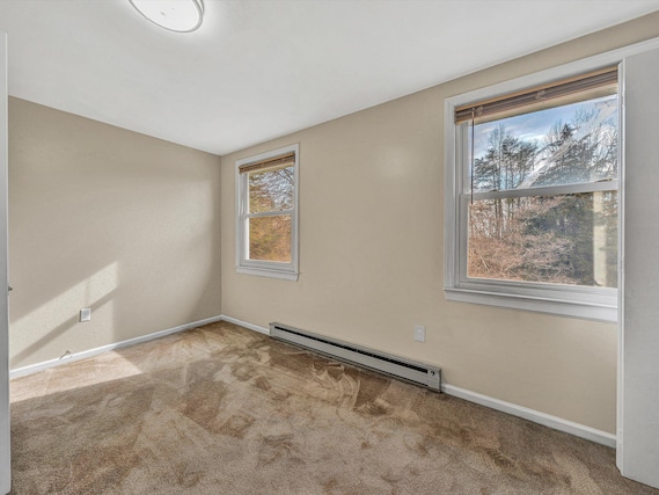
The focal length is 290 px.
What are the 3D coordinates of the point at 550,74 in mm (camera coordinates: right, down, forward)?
(1340, -1048, 1797)

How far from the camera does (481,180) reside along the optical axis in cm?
210

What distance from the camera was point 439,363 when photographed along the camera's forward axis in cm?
222

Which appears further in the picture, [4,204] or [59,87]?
[59,87]

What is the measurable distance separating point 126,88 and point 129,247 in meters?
1.58

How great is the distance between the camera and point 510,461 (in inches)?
59.9

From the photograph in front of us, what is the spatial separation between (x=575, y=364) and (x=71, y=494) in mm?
2677

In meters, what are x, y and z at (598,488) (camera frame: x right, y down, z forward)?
(1.24, 1.11, 1.37)

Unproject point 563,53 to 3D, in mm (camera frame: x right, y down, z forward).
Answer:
(1396, -1156, 1770)

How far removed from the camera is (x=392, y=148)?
7.94ft

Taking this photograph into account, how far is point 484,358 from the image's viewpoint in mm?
2033

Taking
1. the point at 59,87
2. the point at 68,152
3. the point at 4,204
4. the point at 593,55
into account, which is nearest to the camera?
the point at 4,204

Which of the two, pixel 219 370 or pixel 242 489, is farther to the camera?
pixel 219 370

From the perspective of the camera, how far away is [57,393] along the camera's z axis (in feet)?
6.89

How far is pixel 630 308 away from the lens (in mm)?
1437

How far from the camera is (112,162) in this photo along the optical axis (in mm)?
2896

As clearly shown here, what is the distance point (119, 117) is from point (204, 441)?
9.38 ft

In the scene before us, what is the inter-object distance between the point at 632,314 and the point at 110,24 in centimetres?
307

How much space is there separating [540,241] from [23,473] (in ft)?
10.1

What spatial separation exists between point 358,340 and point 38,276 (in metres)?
2.83

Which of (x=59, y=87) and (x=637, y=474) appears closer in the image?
(x=637, y=474)

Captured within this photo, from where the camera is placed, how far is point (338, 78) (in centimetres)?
212

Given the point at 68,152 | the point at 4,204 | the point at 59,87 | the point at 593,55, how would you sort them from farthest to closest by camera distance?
the point at 68,152, the point at 59,87, the point at 593,55, the point at 4,204
